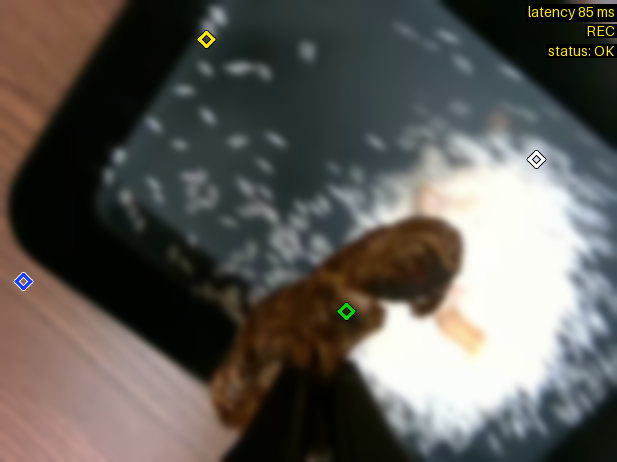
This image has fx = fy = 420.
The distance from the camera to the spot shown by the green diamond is 8.7 centimeters.
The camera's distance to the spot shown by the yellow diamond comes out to 17.6 centimeters.
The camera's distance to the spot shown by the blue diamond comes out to 20.6 centimeters.
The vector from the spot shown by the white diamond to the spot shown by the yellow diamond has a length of 14.9 centimeters.
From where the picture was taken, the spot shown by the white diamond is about 17.4 centimeters away.
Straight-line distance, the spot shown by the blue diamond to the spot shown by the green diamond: 18.9 centimeters.
